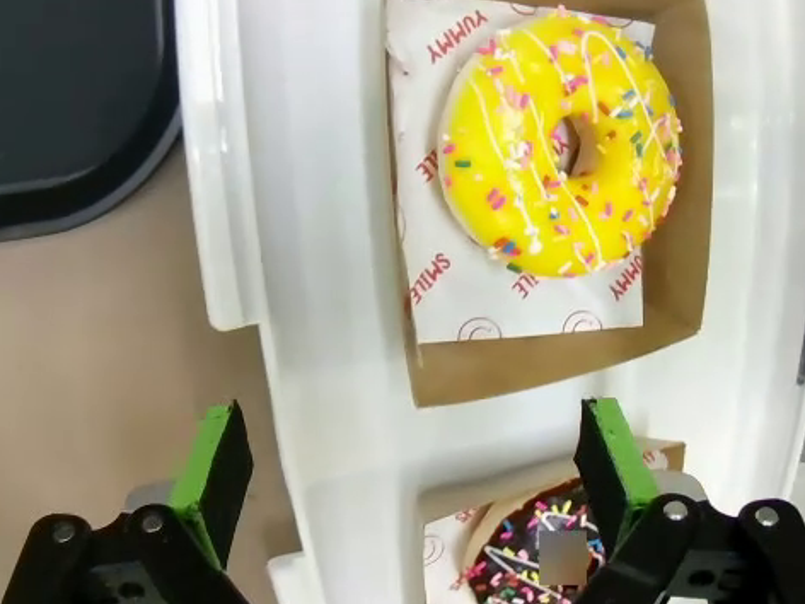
The yellow donut has a width of 84 mm.
From the lens, the yellow donut is about 197 mm away.
